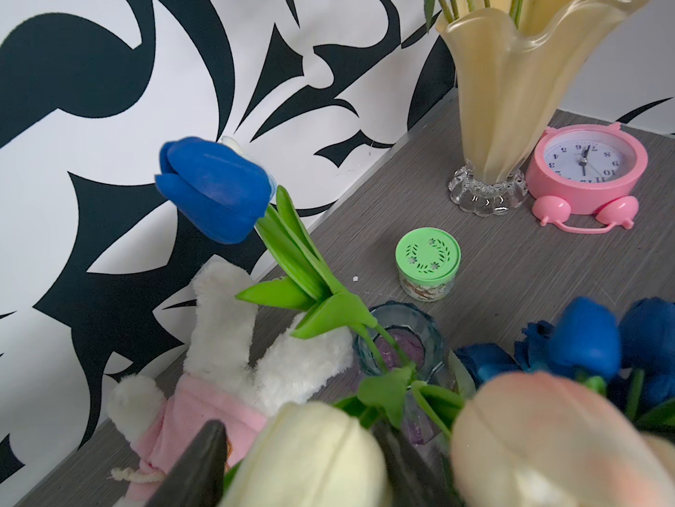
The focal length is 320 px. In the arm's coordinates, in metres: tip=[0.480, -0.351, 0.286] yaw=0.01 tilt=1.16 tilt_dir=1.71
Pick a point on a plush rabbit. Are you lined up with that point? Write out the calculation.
Plush rabbit: at (224, 358)
Spot straight below the gripper: (293, 437)
Offset right in the image ≈ -0.124 m
Offset up in the image ≈ 0.105 m
Image right, in the arm's axes = (cos(yaw), sin(yaw)) = (cos(0.01), sin(0.01)) = (1.000, 0.010)
Image up, in the arm's axes = (-sin(yaw), cos(yaw)) = (-0.010, 1.000)
Move = offset right × image right + offset up × image up = -0.124 × (1.000, 0.010) + 0.105 × (-0.010, 1.000) = (-0.125, 0.104) m
Goal = tip + move = (0.480, -0.351) + (-0.125, 0.104) = (0.355, -0.247) m
Distance to move = √((-0.125)² + 0.104²) = 0.163 m
Lined up (within 0.02 m)? 0.163 ≥ 0.02, so no
